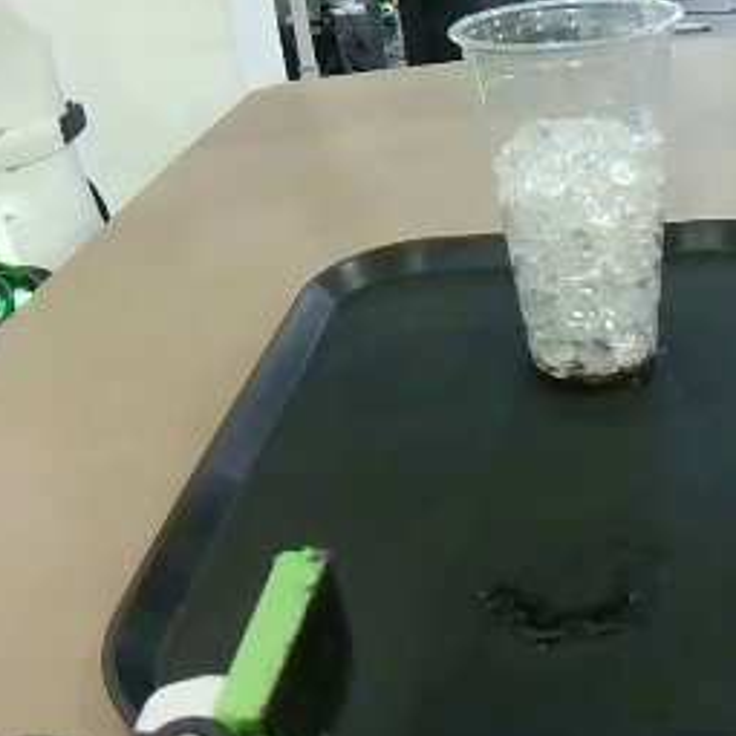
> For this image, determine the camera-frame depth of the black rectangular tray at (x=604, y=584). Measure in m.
0.31 m
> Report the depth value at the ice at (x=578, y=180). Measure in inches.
15 in
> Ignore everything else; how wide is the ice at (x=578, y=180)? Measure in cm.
6 cm
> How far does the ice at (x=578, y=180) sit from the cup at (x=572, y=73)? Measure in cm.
4 cm
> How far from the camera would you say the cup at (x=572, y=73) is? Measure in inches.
14 in
